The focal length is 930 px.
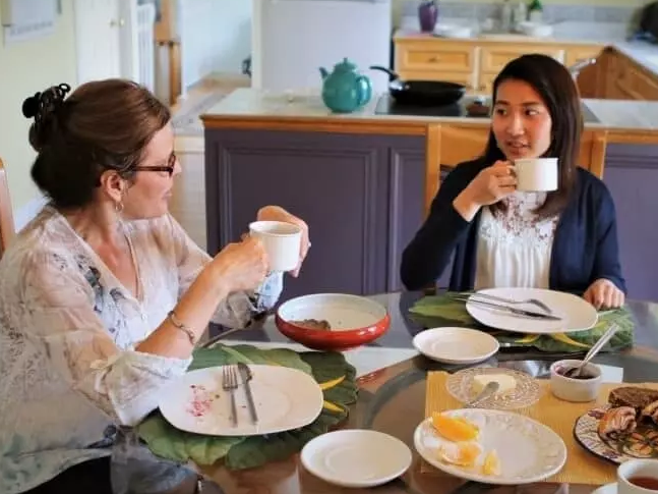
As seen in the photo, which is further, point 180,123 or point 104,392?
point 180,123

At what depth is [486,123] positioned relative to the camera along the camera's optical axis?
302cm

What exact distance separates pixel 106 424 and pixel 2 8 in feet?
11.6

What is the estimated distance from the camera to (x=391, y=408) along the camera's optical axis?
1388 millimetres

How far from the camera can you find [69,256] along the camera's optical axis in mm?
1458

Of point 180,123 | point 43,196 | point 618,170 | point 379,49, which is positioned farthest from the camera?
point 180,123

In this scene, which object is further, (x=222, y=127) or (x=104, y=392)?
(x=222, y=127)

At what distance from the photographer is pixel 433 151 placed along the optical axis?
2277mm

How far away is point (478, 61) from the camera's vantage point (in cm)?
550

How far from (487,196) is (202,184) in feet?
13.3

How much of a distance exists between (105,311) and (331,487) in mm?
528

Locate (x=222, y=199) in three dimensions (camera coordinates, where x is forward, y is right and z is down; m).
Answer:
(3.23, -0.37, -0.17)

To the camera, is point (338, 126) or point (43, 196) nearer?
point (43, 196)

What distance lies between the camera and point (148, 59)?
25.6ft

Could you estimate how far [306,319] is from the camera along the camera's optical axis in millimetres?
1710

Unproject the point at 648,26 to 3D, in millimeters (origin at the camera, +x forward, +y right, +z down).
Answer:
(5807, 2005, -1380)

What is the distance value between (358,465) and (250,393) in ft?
0.84

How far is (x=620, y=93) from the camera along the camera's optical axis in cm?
510

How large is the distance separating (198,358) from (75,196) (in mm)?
327

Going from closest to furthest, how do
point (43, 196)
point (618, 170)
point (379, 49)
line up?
1. point (43, 196)
2. point (618, 170)
3. point (379, 49)

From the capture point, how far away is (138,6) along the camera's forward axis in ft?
24.4

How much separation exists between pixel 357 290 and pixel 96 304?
6.21 ft

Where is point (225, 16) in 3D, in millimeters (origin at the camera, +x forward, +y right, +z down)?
(10296, -1142, -2531)
